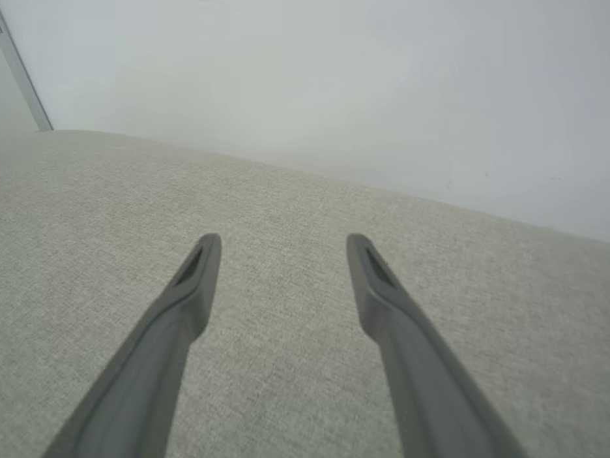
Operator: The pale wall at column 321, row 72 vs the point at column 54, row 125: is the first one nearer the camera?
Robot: Yes
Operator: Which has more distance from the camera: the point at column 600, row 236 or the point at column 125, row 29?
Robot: The point at column 125, row 29
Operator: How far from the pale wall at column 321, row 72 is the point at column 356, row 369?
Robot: 38.8 centimeters
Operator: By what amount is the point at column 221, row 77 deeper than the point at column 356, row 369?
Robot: 33.5 centimeters
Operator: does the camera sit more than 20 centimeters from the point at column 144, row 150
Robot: Yes
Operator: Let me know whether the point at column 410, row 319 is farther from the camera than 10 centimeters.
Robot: No
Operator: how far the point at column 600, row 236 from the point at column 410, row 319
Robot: 45.7 centimeters
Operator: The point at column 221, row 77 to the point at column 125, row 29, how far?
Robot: 21.3 centimeters
